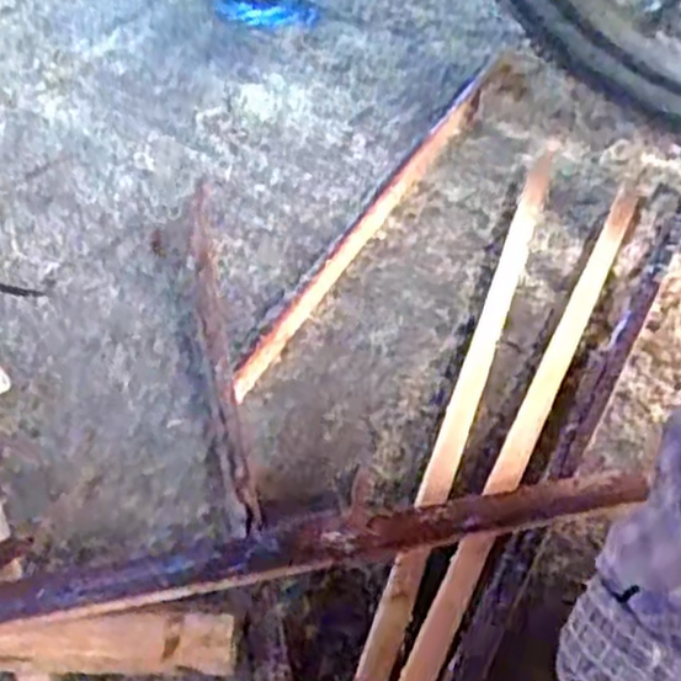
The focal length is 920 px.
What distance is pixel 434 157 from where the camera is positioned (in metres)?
0.830

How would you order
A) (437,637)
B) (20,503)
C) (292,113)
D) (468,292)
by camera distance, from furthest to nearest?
(292,113)
(468,292)
(20,503)
(437,637)

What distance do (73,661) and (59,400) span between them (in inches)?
8.90

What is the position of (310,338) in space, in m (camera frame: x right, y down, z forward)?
(-0.021, -0.002, 0.678)

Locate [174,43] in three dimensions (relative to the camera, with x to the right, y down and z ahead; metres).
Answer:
(-0.183, -0.328, 1.028)

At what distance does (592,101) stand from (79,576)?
2.043ft

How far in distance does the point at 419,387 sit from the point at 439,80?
1.402 feet

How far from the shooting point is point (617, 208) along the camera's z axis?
74.5 centimetres

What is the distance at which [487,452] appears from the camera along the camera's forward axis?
1.994ft

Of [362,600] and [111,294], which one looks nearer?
[362,600]

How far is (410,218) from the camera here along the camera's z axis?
77.9 centimetres

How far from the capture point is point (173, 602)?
50.1 centimetres

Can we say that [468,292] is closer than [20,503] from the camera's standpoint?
No

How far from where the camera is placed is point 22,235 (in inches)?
31.76

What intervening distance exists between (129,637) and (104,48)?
2.472 ft

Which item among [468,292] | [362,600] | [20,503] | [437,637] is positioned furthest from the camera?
[468,292]

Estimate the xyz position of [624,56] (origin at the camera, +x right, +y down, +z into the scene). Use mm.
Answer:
(238, -238, 760)

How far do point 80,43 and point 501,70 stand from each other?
0.483 metres

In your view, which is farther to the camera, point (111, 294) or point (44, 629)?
point (111, 294)

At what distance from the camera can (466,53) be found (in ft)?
3.208

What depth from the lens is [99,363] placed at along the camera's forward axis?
2.251 feet

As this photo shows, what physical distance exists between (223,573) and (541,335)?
29.4cm

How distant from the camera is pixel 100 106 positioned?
96.0 cm
